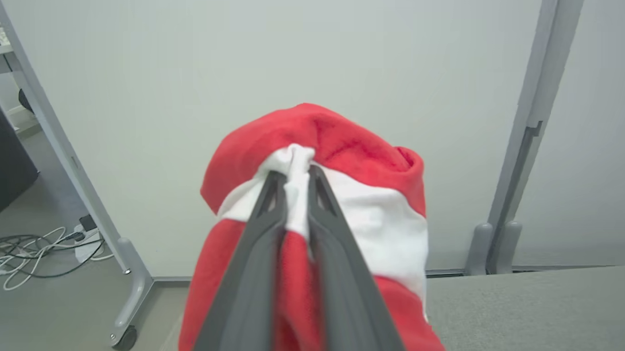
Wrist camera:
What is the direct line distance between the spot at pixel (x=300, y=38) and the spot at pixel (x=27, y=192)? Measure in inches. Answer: 80.6 inches.
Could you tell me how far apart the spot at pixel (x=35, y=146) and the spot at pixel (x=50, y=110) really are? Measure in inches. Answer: 91.0 inches.
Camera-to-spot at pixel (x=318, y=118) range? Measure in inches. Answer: 4.3 inches.
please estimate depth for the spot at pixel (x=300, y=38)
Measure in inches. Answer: 18.9 inches.
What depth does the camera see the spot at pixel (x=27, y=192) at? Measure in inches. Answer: 61.7 inches.
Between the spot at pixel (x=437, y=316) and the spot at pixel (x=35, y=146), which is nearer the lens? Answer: The spot at pixel (x=437, y=316).
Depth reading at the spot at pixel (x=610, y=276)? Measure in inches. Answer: 16.8 inches.
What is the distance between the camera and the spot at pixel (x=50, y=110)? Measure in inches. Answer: 22.9 inches.
